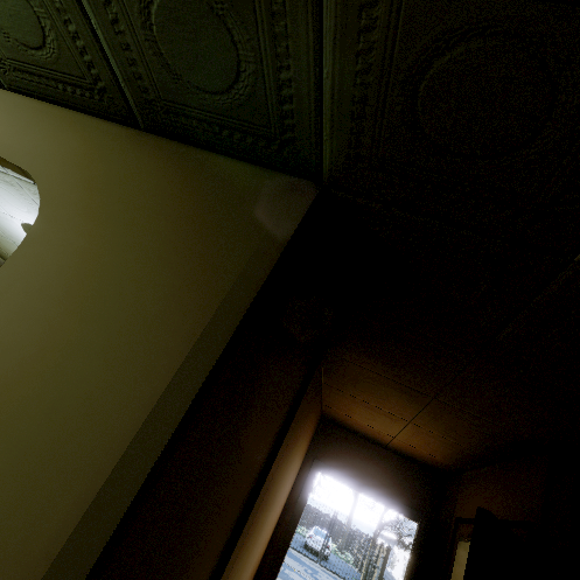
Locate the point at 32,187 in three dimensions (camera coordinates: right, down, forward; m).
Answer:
(-2.28, -0.92, 3.32)

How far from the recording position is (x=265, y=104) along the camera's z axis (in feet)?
4.57

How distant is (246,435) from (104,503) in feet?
3.20

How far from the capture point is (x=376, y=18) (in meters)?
0.98

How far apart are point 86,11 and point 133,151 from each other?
1.88ft

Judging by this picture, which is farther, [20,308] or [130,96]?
[130,96]

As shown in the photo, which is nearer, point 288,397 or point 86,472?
point 86,472

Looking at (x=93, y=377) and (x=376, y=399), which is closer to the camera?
(x=93, y=377)

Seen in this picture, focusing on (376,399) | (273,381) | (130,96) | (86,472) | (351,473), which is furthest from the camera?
(351,473)

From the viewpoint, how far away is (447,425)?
11.4 ft

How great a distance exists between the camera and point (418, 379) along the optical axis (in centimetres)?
292

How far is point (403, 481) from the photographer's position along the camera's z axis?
211 inches

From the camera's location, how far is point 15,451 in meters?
1.17

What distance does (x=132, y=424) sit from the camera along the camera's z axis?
1.18m

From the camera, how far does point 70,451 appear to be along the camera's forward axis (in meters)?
1.16

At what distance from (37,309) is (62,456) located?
21.9 inches

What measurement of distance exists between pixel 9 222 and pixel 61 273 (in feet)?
13.9

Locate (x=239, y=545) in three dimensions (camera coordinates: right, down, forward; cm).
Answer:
(-34, 176, 271)

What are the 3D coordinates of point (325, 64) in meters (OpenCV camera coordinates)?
(0.11, -0.72, 1.15)

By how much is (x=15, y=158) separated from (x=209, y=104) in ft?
3.56

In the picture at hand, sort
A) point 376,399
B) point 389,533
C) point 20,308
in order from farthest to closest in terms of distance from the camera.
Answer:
1. point 389,533
2. point 376,399
3. point 20,308

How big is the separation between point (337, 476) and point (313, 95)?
538cm

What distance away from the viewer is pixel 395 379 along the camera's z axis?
3.15m
